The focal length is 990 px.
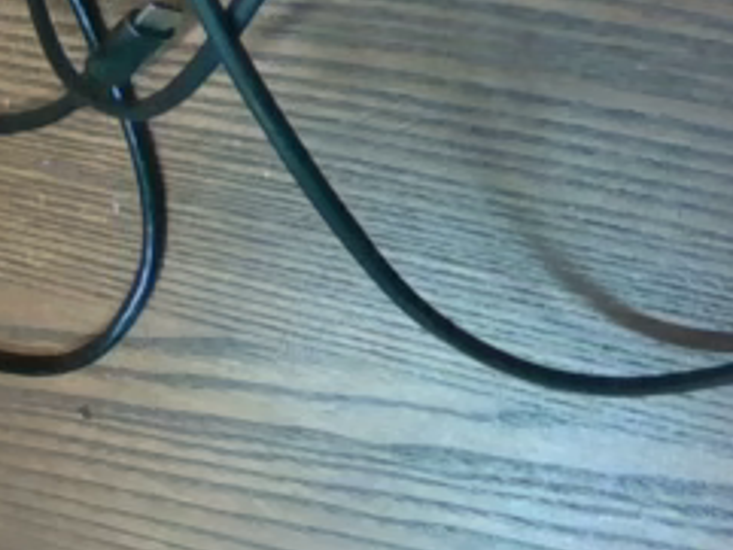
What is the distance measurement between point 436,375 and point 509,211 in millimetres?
45

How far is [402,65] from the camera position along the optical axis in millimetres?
209

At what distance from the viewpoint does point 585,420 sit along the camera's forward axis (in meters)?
0.235

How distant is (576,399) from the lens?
23.3 centimetres

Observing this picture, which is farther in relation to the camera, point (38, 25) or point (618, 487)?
point (618, 487)

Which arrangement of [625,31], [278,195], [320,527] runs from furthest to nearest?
[320,527] > [278,195] > [625,31]

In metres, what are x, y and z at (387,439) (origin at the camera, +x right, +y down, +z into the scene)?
(0.004, 0.040, 0.252)

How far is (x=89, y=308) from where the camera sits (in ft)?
0.851

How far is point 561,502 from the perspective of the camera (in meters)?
0.247

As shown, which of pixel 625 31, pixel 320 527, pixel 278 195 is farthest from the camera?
pixel 320 527

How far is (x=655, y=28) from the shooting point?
0.195m

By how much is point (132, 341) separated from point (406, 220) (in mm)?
85

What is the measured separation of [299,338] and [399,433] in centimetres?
3.4

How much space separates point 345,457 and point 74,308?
8.2 centimetres

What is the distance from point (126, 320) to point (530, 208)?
106 mm

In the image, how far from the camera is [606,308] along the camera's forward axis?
22.2cm

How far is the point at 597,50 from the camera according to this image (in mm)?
199

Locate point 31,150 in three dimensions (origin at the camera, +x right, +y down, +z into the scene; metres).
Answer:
(-0.085, -0.032, 0.242)

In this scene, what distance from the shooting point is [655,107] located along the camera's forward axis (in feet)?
0.660

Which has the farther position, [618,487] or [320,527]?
[320,527]

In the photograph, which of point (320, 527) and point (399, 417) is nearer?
point (399, 417)

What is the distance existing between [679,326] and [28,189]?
156mm

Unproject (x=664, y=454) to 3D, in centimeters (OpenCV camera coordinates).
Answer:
(6.2, 3.9, 23.4)
